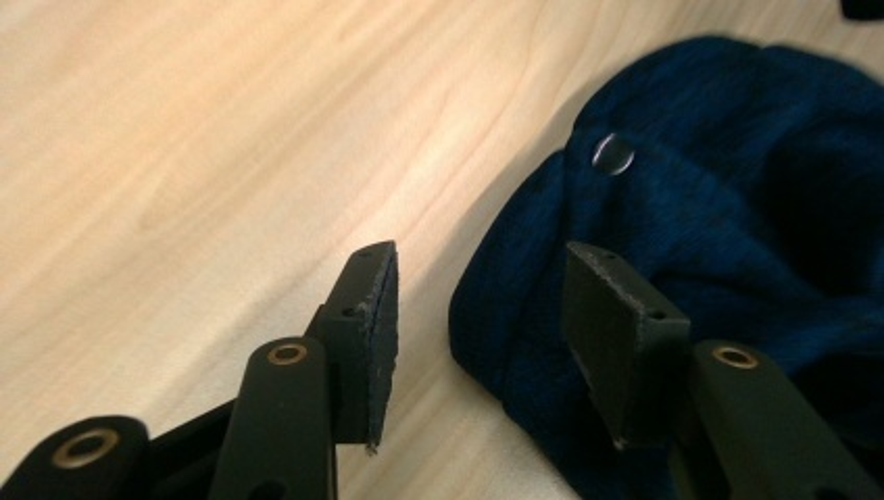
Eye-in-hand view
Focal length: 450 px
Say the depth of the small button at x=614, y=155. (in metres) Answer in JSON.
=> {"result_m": 0.14}
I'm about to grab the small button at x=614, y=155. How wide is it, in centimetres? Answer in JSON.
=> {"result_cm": 1}
